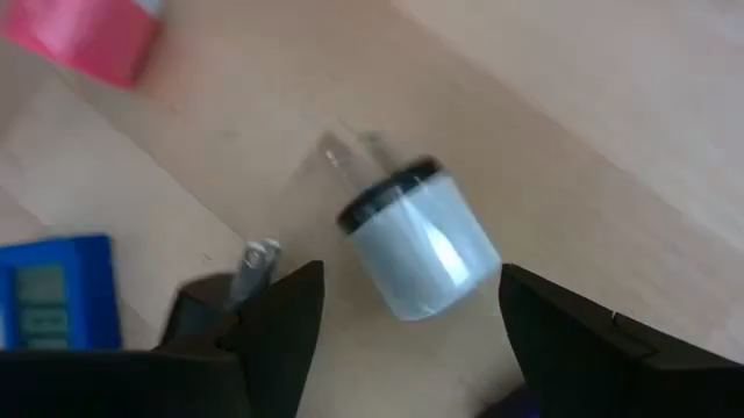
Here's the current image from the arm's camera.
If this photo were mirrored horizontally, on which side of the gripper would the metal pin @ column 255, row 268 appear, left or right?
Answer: right
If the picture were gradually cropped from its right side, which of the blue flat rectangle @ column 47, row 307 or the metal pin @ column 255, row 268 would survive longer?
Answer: the blue flat rectangle
